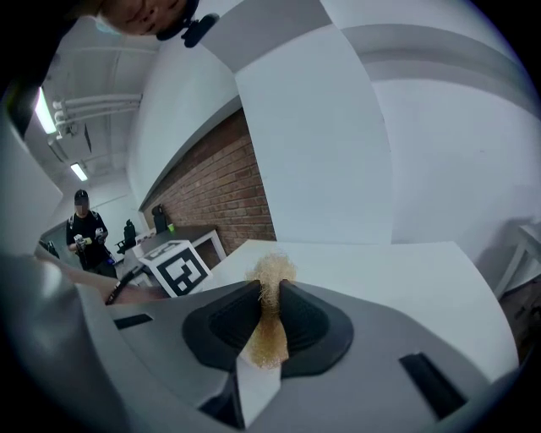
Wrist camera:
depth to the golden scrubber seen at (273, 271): 10 cm
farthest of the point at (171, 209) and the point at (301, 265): the point at (171, 209)
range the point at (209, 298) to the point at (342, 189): 38 cm
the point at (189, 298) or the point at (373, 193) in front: the point at (189, 298)
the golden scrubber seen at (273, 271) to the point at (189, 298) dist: 7 cm
